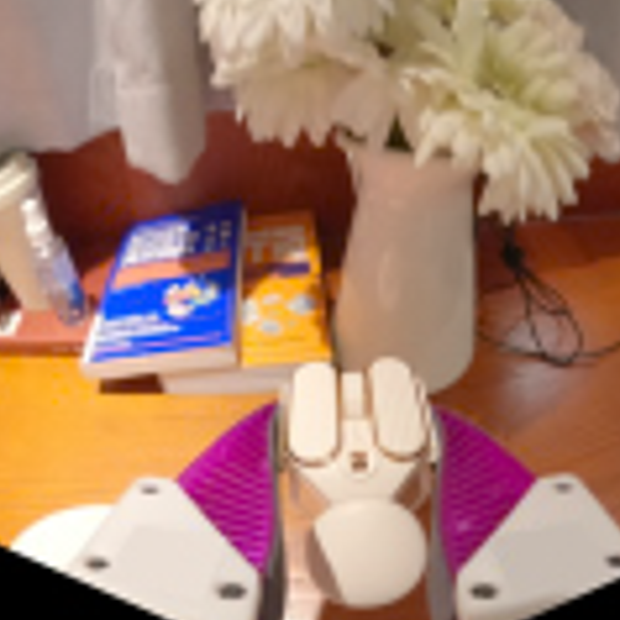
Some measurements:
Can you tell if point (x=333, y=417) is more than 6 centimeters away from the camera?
Yes.
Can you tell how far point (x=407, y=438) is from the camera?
Maybe 12.5 centimeters.
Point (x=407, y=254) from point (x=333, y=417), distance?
Roughly 19.1 centimeters.
